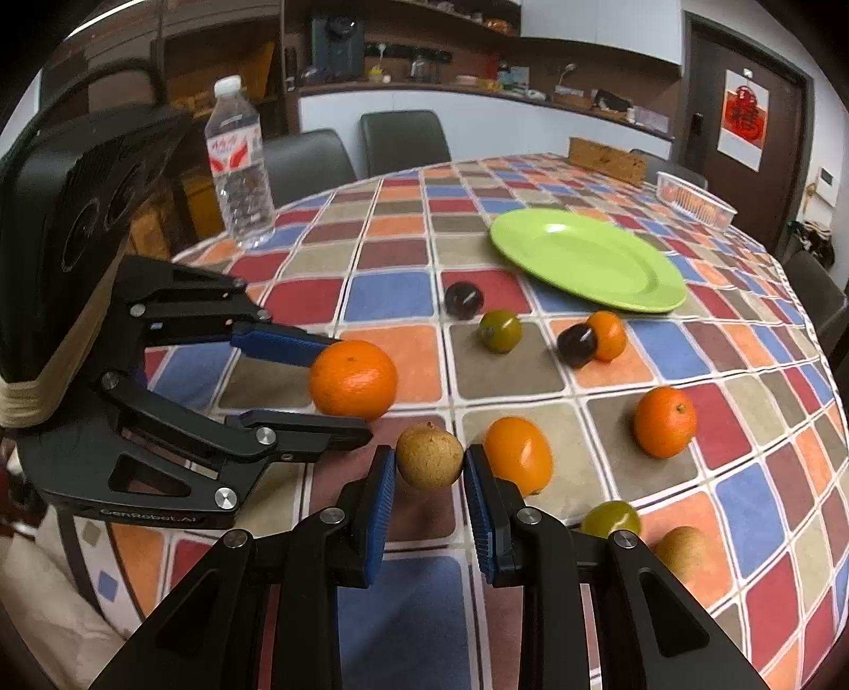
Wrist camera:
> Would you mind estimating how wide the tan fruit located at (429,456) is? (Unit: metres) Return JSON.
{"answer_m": 0.023}
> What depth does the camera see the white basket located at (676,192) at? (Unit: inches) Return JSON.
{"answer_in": 22.2}
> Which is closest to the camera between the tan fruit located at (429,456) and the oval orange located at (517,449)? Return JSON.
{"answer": "tan fruit"}
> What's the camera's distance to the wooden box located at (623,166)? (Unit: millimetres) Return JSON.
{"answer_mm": 707}
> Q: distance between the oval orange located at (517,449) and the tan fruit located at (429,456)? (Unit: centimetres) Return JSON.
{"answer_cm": 4.4}
